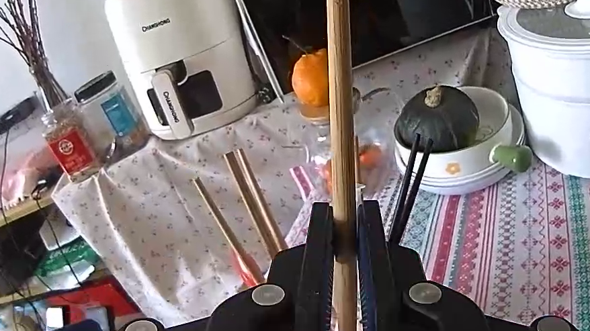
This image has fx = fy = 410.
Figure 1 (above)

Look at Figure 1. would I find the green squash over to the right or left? right
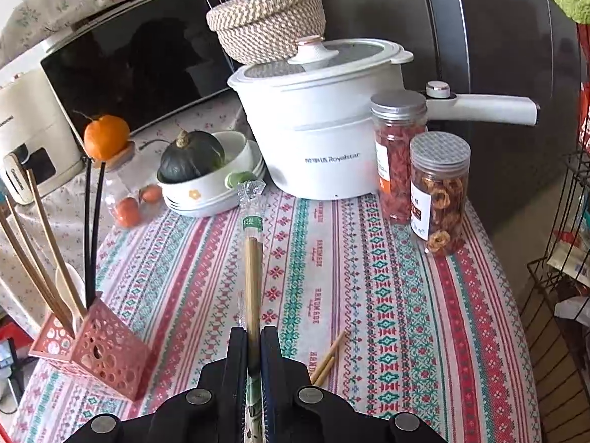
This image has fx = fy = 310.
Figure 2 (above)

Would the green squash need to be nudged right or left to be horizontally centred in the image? right
